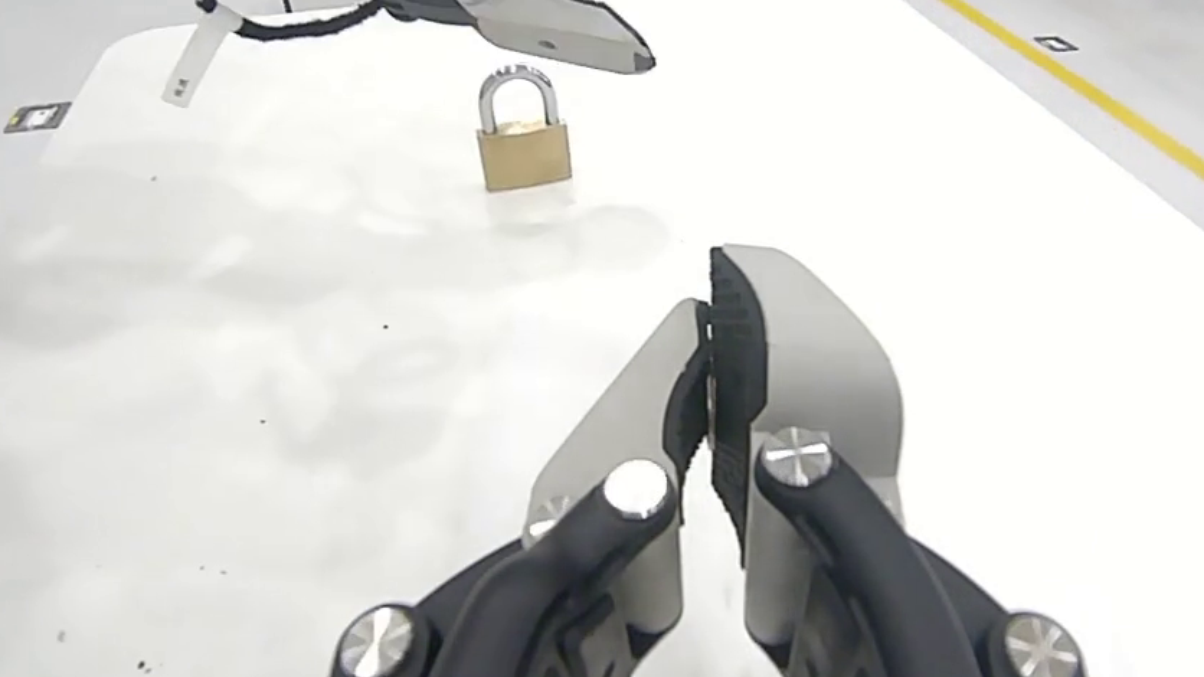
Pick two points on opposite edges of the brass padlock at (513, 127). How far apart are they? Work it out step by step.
True size: about 4.1 cm
Edge pixels: (478, 132), (559, 121)
Size in pixels = sqrt((559 - 478)^2 + (132 - 121)^2) = 82 px
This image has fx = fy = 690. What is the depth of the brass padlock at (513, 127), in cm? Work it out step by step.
Distance from the camera = focal length * true size / size in pixels = 690 * 4.1 / 82 = 34.5 cm
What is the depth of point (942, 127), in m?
0.431
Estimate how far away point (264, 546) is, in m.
0.212
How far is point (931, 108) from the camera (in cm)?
44.8
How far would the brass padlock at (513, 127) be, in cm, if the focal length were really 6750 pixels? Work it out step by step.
Distance from the camera = focal length * true size / size in pixels = 6750 * 4.1 / 82 = 337.5 cm
